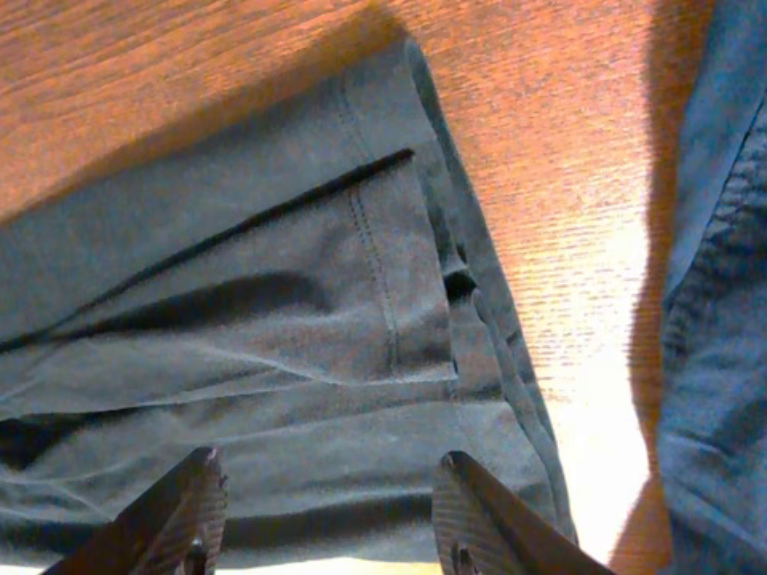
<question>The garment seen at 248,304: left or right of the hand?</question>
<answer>left</answer>
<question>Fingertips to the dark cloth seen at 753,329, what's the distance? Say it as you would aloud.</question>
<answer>fourteen centimetres</answer>
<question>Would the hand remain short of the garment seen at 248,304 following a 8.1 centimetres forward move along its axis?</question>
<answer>yep</answer>
